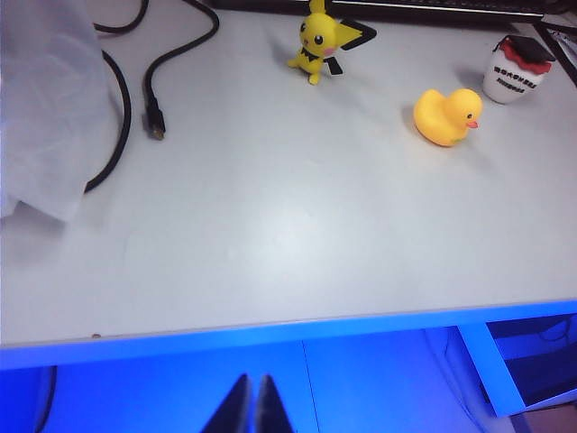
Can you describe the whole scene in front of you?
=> I'm looking down at a pale tabletop with a yellow cartoon figure, a rubber duck and a small white item with a red and black top. Black cables and a whitish, translucent plastic-looking sheet or bag are on the left side. Below the table's front edge, the area is lit bright blue, and dark tips that look like my gripper show at the bottom.
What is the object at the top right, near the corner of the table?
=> It is a small white cup-like item with a red and black top and dark lettering on its side.
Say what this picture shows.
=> It shows a light-coloured table with a few small toys and black cables on it, above an area glowing bright blue.
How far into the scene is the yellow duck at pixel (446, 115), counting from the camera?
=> Approximately 12.5 inches.
